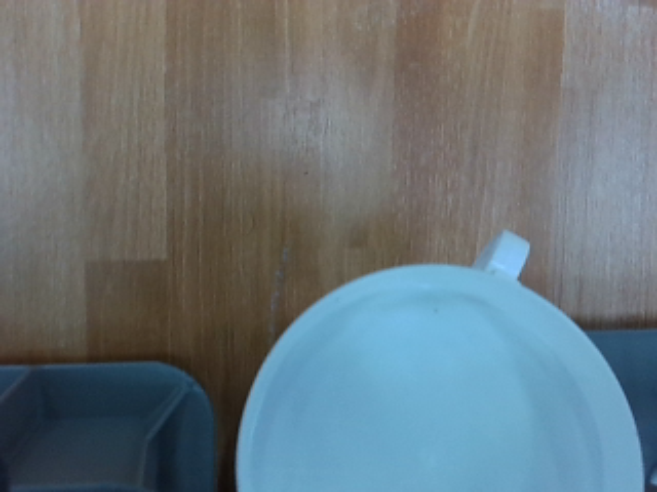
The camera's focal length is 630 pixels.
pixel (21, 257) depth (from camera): 21.4 centimeters.
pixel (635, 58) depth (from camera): 24.8 centimeters.
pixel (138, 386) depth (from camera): 21.4 centimeters.
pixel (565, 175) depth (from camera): 24.8 centimeters.
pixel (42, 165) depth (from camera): 21.1 centimeters.
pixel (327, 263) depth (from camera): 23.4 centimeters.
